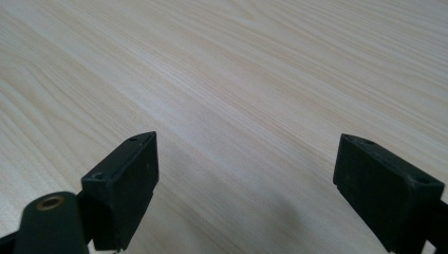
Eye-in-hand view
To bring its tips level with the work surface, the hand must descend one inch.
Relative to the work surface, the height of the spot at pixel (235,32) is zero inches.
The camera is five inches above the work surface.
